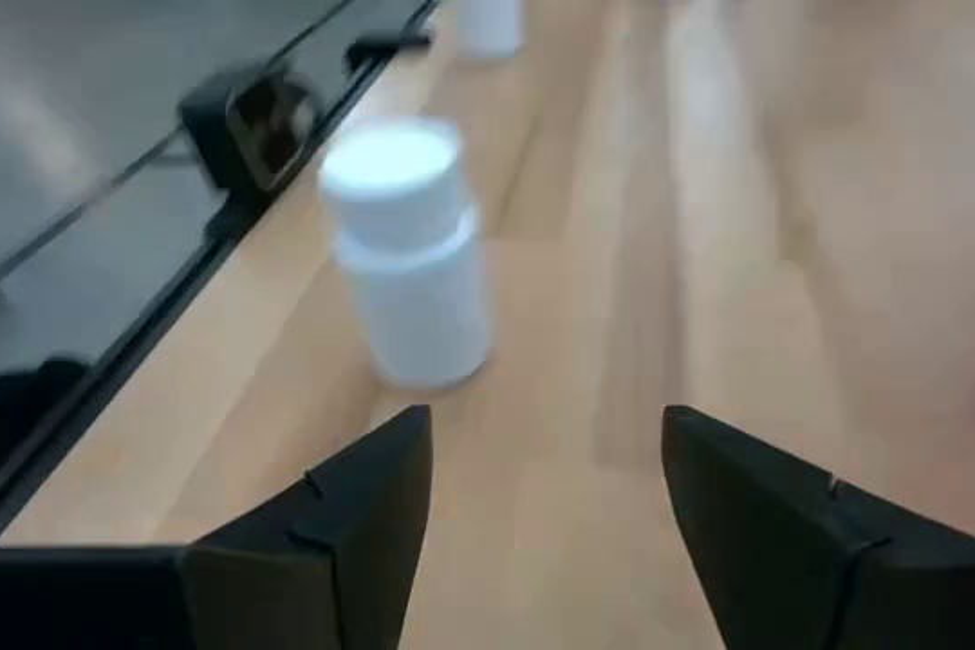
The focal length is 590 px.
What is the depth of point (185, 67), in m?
2.991
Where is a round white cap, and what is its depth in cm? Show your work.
Location: (396, 192)
Edges: (324, 196), (461, 173)
Size in pixels = √((461 − 324)² + (196 − 173)²) = 139 px
Real size ≈ 3.5 cm
Depth = focal length × real size / size in pixels = 590 × 3.5 / 139 = 14.9 cm
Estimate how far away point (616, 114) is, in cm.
30.9
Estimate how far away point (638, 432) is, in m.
0.164
